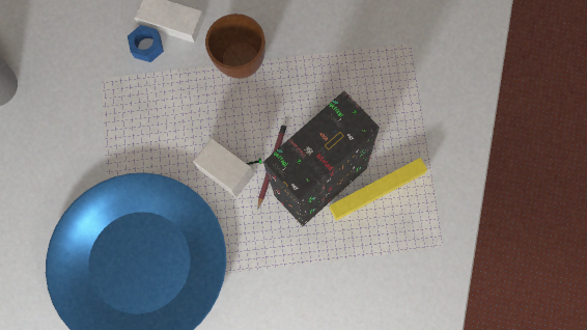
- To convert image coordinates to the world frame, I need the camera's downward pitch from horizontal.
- 76°
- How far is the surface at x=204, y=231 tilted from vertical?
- 71°
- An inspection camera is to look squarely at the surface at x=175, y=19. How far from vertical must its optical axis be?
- 0°
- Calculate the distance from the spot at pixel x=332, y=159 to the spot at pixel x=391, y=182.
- 7 inches
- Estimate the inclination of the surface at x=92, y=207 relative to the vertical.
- 71°
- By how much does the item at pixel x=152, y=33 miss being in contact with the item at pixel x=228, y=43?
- 3 inches
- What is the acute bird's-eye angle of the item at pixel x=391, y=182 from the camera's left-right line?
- 28°
